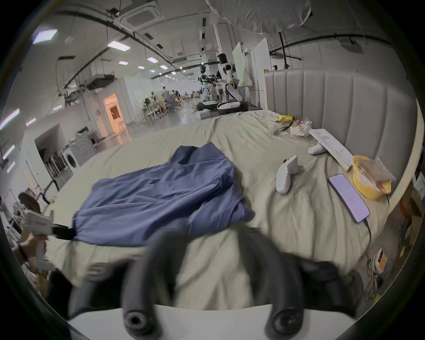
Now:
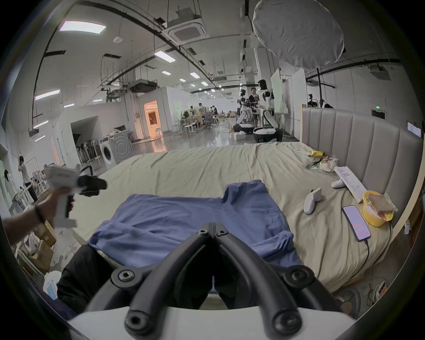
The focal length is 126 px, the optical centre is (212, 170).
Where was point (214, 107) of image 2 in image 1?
[175, 90]
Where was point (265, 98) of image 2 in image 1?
[226, 72]
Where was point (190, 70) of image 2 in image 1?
[147, 55]
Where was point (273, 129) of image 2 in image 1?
[238, 102]
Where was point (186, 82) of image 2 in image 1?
[145, 68]
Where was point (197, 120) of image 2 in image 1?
[160, 106]
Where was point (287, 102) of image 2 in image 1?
[251, 74]
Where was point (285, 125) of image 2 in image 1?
[250, 98]
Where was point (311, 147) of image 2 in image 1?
[278, 113]
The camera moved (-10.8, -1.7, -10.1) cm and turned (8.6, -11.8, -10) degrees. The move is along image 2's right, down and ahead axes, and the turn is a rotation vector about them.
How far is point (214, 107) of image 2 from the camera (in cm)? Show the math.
Match in image 1: (175, 90)
Lens distortion: too large to triangulate
Estimated depth ≈ 625.0 cm
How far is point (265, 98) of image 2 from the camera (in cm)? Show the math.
Match in image 1: (226, 72)
Lens distortion: too large to triangulate
Estimated depth ≈ 232.0 cm
